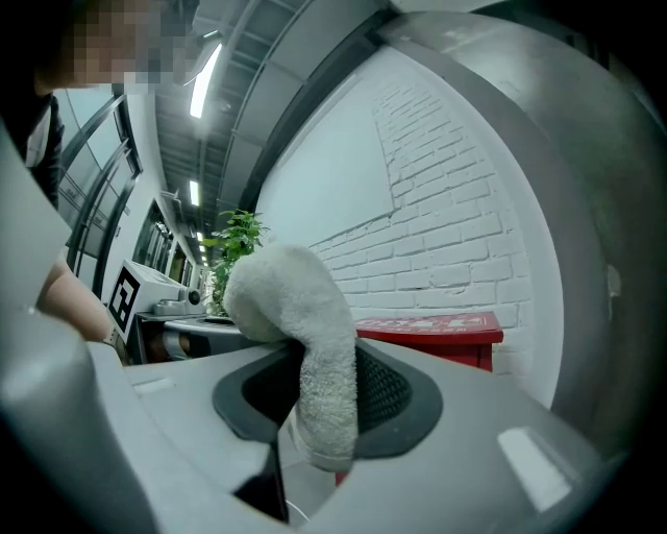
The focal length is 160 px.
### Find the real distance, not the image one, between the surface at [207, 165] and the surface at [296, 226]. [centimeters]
Looks like 323.8cm.

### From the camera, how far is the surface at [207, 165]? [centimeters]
252.5cm or so.

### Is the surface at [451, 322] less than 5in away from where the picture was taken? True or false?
false

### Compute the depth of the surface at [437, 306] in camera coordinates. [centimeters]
It's about 41.9cm away.

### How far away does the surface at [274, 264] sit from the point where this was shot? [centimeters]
Somewhere near 8.3cm.

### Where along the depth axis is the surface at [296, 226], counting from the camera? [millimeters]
I'd estimate 1276mm.

